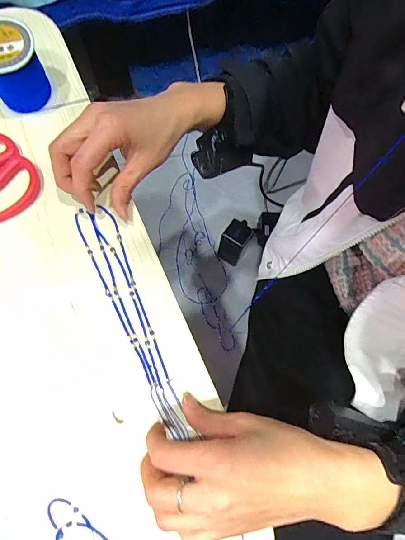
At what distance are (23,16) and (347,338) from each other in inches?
18.20

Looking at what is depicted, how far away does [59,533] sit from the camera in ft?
0.795

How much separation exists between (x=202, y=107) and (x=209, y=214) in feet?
1.798

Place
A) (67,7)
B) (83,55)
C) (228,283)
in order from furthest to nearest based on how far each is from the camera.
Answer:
1. (228,283)
2. (83,55)
3. (67,7)

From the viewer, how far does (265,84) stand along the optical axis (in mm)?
347

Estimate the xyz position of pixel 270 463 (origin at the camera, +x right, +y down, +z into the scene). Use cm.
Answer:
(4.2, 11.9, 20.4)

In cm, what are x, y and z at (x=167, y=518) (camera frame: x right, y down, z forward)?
(-2.2, 15.8, 20.9)

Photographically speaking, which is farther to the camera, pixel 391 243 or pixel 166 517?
pixel 391 243

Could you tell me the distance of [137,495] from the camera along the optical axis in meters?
0.258

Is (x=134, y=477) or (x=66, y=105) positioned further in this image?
(x=66, y=105)

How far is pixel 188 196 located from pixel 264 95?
555 millimetres

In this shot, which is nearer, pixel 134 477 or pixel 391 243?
pixel 134 477

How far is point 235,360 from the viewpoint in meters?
0.743

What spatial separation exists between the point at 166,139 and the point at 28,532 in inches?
12.88

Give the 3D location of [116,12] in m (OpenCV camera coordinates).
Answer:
(-0.137, -0.410, 0.582)

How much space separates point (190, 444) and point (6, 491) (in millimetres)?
157

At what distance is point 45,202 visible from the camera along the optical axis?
1.040 ft

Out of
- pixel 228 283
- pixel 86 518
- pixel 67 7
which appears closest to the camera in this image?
pixel 86 518

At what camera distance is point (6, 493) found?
9.79 inches

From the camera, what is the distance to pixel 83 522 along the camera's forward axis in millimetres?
246

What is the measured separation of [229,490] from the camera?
19.6 centimetres

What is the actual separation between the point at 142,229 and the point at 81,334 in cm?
11.1

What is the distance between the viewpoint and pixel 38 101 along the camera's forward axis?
1.128ft
